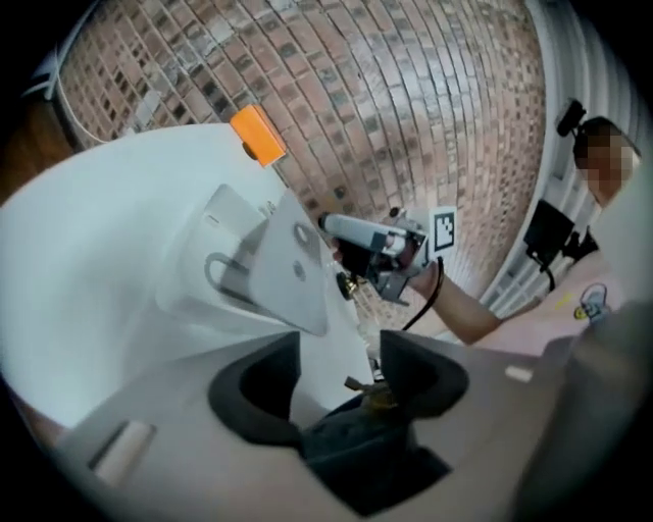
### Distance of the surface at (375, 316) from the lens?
approx. 1.354 m

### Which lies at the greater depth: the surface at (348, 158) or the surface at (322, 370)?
the surface at (348, 158)

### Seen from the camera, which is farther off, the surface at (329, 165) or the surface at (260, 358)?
the surface at (329, 165)

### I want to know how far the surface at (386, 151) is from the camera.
approx. 0.449 m

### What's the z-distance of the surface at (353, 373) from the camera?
approx. 0.364 m

